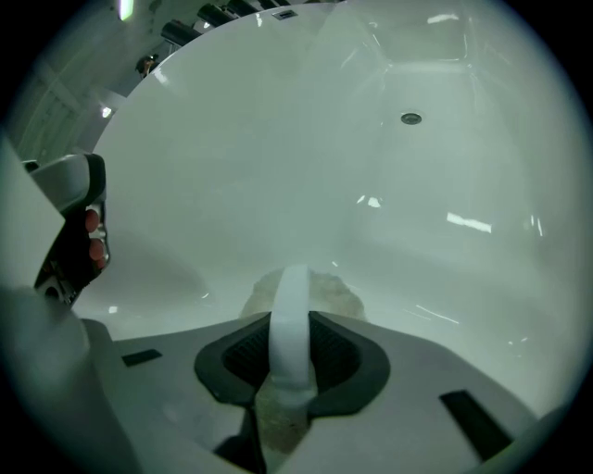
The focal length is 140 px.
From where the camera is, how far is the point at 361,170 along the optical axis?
30.6 centimetres

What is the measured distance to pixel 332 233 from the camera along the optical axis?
290mm

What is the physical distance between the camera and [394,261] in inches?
9.93

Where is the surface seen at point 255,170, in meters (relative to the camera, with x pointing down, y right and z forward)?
(-0.143, -0.081, 0.249)

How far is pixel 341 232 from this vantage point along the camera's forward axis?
28.9cm

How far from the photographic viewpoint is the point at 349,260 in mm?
276

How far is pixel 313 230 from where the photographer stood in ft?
0.953

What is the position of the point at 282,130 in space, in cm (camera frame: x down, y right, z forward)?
(-24.0, -3.1, 24.9)

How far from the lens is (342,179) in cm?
30.1

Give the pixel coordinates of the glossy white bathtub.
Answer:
(435, 231)

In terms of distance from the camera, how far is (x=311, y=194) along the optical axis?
28.9cm

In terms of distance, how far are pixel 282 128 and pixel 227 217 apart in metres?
0.220

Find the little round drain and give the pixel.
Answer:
[410, 118]

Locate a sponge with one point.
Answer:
[341,296]

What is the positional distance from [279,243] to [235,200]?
0.120 meters
